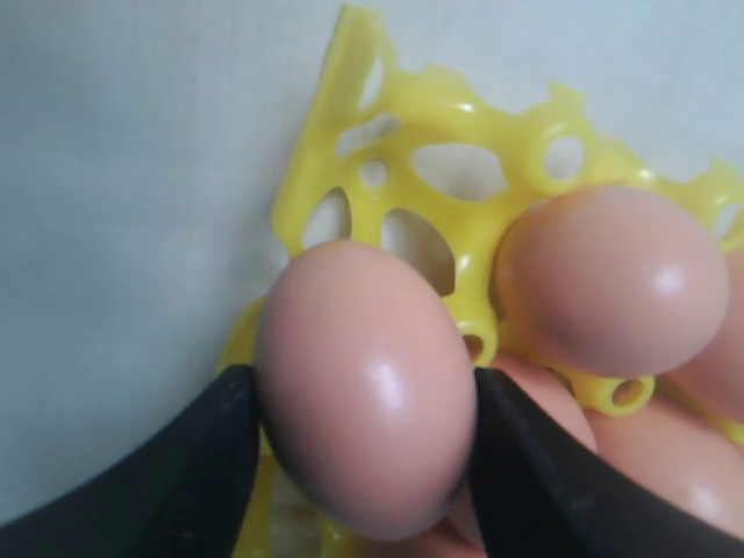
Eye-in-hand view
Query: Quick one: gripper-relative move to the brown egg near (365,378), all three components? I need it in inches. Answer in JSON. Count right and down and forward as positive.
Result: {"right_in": 0.0, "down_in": -0.8, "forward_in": -0.8}
